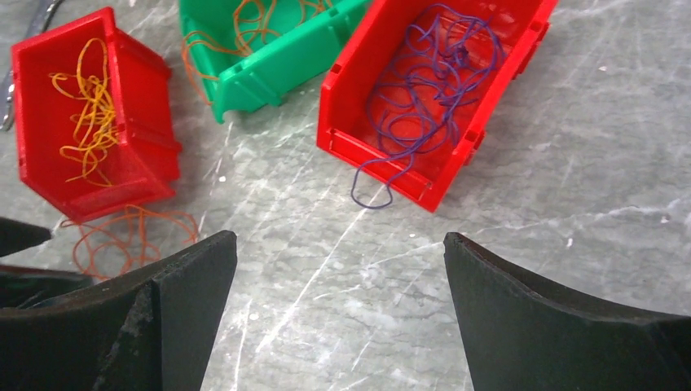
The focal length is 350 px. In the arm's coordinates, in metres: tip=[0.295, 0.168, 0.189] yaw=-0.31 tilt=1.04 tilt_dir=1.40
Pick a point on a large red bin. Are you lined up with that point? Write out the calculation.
Large red bin: pixel (140, 169)
Where the gripper would land, going straight down: (393, 243)
Offset right in the image ≈ -0.221 m
Offset up in the image ≈ 0.067 m
Image right, in the arm's axes = (cos(yaw), sin(yaw)) = (cos(-0.31), sin(-0.31)) = (0.952, -0.305)
Image up, in the arm's axes = (-sin(yaw), cos(yaw)) = (0.305, 0.952)
Move = offset right × image right + offset up × image up = -0.221 × (0.952, -0.305) + 0.067 × (0.305, 0.952) = (-0.190, 0.131) m
New position = tip + move = (0.295, 0.168) + (-0.190, 0.131) = (0.105, 0.299) m
Distance to move = √((-0.190)² + 0.131²) = 0.231 m
Lined up (within 0.02 m)? 0.231 ≥ 0.02, so no
